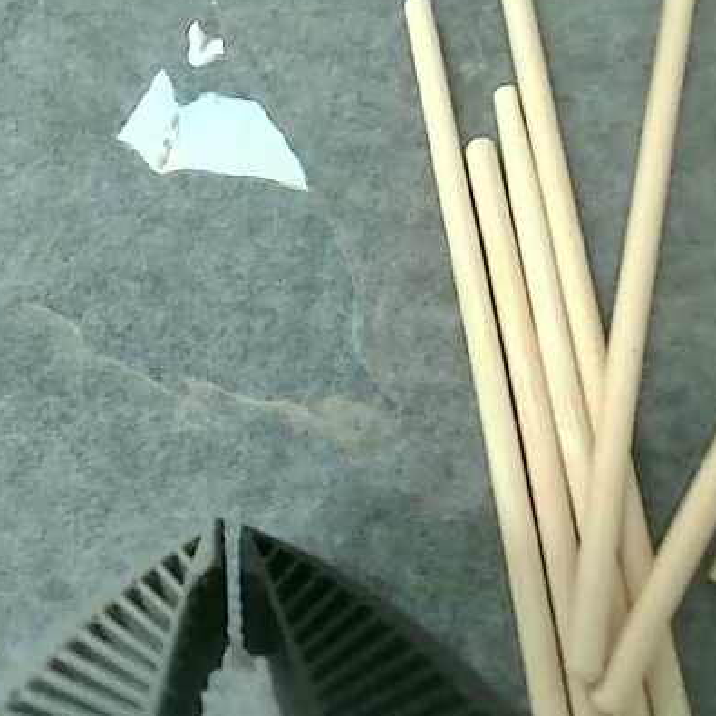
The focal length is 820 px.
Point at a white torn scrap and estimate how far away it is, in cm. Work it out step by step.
Location: (218, 136)
Edge pixels: (208, 173), (234, 97)
Apparent size = sqrt((234 - 208)^2 + (173 - 97)^2) = 80 px
Real size: about 1.8 cm
Distance = focal length * real size / apparent size = 820 * 1.8 / 80 = 18.4 cm
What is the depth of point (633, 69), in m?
0.160
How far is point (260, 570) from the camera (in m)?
0.117
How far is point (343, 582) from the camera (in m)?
0.114
